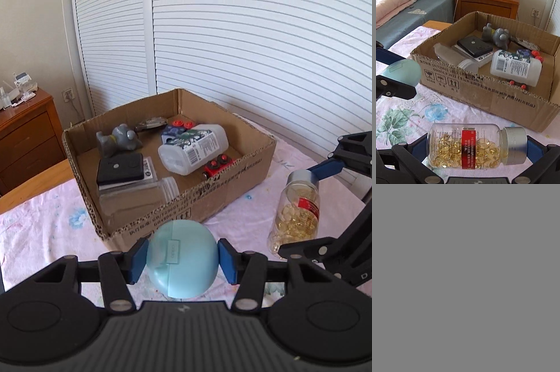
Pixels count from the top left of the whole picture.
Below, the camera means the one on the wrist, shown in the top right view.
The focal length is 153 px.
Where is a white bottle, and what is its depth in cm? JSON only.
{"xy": [516, 68], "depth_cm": 23.8}
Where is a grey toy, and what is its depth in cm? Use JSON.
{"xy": [497, 35], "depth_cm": 33.6}
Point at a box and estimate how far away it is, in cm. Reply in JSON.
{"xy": [489, 91], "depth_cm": 21.5}
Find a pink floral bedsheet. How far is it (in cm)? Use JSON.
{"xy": [387, 124], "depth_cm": 23.4}
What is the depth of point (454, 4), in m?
1.009
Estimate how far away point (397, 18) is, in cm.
68.5
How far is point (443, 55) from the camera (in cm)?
25.5
